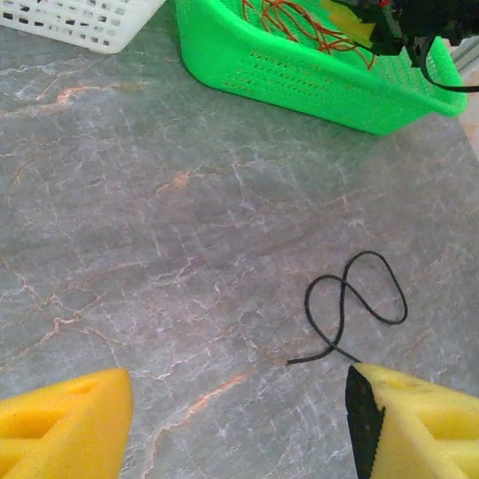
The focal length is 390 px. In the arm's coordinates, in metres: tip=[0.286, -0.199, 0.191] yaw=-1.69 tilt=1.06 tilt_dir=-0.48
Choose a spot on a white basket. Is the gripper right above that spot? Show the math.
White basket: at (99, 25)
Going straight down, the gripper lands at: (81, 427)
Offset right in the picture ≈ -0.045 m (measured parallel to the ground, though from here the point appears right of the landing spot)
Offset up in the picture ≈ 0.285 m
Picture right, in the arm's axes = (cos(yaw), sin(yaw)) = (cos(-1.69), sin(-1.69)) = (-0.119, -0.993)
Picture up, in the arm's axes = (-sin(yaw), cos(yaw)) = (0.993, -0.119)
Move = offset right * picture right + offset up * picture up = -0.045 * (-0.119, -0.993) + 0.285 * (0.993, -0.119) = (0.288, 0.011) m
New position = tip + move = (0.286, -0.199) + (0.288, 0.011) = (0.574, -0.188) m
Distance to move = sqrt(0.288^2 + 0.011^2) = 0.288 m
Lined up (within 0.02 m)? 0.288 >= 0.02, so no
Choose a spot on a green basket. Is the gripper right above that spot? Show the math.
Green basket: at (240, 59)
Going straight down, the gripper lands at: (81, 427)
Offset right in the picture ≈ 0.072 m
Offset up in the picture ≈ 0.296 m
Picture right, in the arm's axes = (cos(yaw), sin(yaw)) = (cos(-1.69), sin(-1.69)) = (-0.119, -0.993)
Picture up, in the arm's axes = (-sin(yaw), cos(yaw)) = (0.993, -0.119)
Move = offset right * picture right + offset up * picture up = 0.072 * (-0.119, -0.993) + 0.296 * (0.993, -0.119) = (0.285, -0.107) m
New position = tip + move = (0.286, -0.199) + (0.285, -0.107) = (0.571, -0.306) m
Distance to move = sqrt(0.285^2 + (-0.107)^2) = 0.304 m
Lined up (within 0.02 m)? 0.304 >= 0.02, so no
